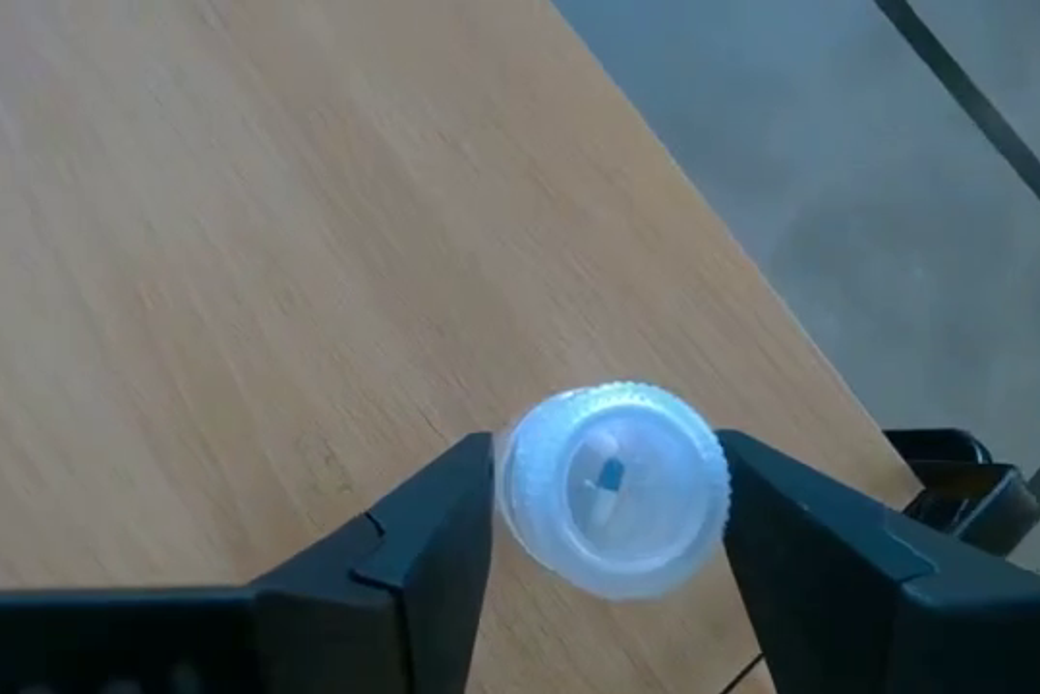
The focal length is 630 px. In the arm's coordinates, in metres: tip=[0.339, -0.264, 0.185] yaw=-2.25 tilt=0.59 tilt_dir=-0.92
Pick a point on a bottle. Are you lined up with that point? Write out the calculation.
Bottle: at (611, 474)
Where the gripper would land: (615, 454)
Offset right in the picture ≈ -0.006 m
Offset up in the picture ≈ -0.004 m
Picture right, in the arm's axes = (cos(yaw), sin(yaw)) = (cos(-2.25), sin(-2.25)) = (-0.628, -0.778)
Picture up, in the arm's axes = (-sin(yaw), cos(yaw)) = (0.778, -0.628)
Move = offset right × picture right + offset up × picture up = -0.006 × (-0.628, -0.778) + (-0.004) × (0.778, -0.628) = (0.001, 0.007) m
New position = tip + move = (0.339, -0.264) + (0.001, 0.007) = (0.340, -0.257) m
Distance to move = √(0.001² + 0.007²) = 0.007 m
Lined up (within 0.02 m)? 0.007 < 0.02, so yes
